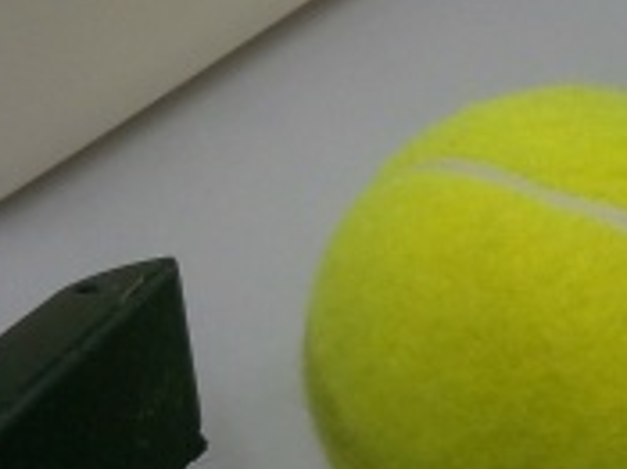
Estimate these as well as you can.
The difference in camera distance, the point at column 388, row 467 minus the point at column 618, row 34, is -3.3 inches.
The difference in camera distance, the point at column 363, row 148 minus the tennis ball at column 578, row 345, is 4.0 inches.
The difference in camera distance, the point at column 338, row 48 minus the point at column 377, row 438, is 4.2 inches.
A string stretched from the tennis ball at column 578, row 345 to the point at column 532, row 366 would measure 0.2 inches.
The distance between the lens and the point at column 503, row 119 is 3.4 inches.
